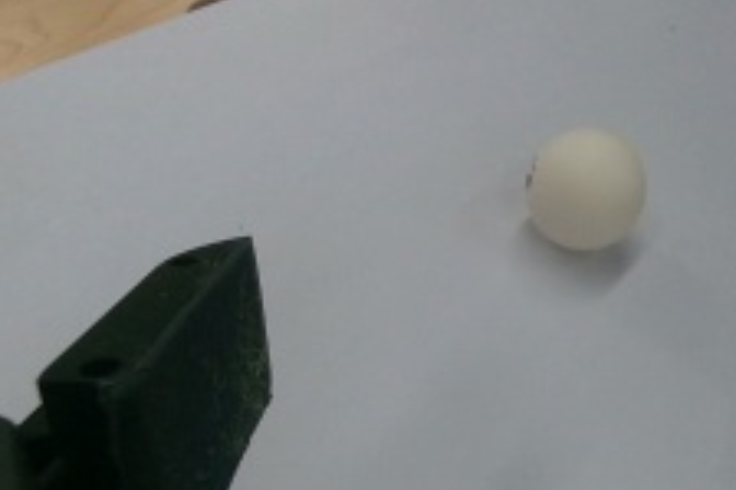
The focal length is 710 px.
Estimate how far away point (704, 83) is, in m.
0.33
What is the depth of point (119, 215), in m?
0.23
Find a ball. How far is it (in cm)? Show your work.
Pixel: (586, 189)
Endpoints: (586, 129), (586, 251)
Span in the image = 251 - 129 = 122 px
Physical span ~ 3.8 cm
Depth = focal length * physical span / span in the image = 710 * 3.8 / 122 = 22.1 cm
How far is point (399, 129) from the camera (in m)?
0.28
